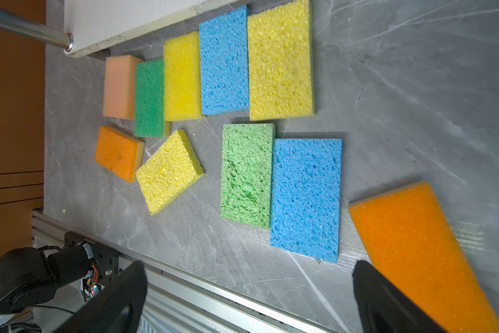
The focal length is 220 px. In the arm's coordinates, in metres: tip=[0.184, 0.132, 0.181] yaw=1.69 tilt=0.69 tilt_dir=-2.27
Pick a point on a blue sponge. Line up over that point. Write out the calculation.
Blue sponge: pixel (306, 159)
Spot straight below the gripper: (319, 200)
Error right in the picture ≈ -0.013 m
Error up in the picture ≈ 0.040 m
Picture right, in the arm's axes = (cos(yaw), sin(yaw)) = (cos(1.69), sin(1.69)) = (-0.119, 0.993)
Picture up, in the arm's axes = (-sin(yaw), cos(yaw)) = (-0.993, -0.119)
Move = error right * picture right + error up * picture up = -0.013 * (-0.119, 0.993) + 0.040 * (-0.993, -0.119) = (-0.038, -0.018) m
Target = tip + move = (0.184, 0.132) + (-0.038, -0.018) = (0.146, 0.114) m
Length of the move = sqrt((-0.038)^2 + (-0.018)^2) = 0.042 m
Lined up before moving (within 0.02 m)? 0.042 >= 0.02, so no
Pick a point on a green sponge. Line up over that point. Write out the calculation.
Green sponge: pixel (248, 139)
Spot straight below the gripper: (319, 200)
Error right in the picture ≈ -0.083 m
Error up in the picture ≈ 0.062 m
Picture right, in the arm's axes = (cos(yaw), sin(yaw)) = (cos(1.69), sin(1.69)) = (-0.119, 0.993)
Picture up, in the arm's axes = (-sin(yaw), cos(yaw)) = (-0.993, -0.119)
Move = error right * picture right + error up * picture up = -0.083 * (-0.119, 0.993) + 0.062 * (-0.993, -0.119) = (-0.052, -0.090) m
Target = tip + move = (0.184, 0.132) + (-0.052, -0.090) = (0.132, 0.042) m
Length of the move = sqrt((-0.052)^2 + (-0.090)^2) = 0.104 m
Lined up before moving (within 0.02 m)? 0.104 >= 0.02, so no
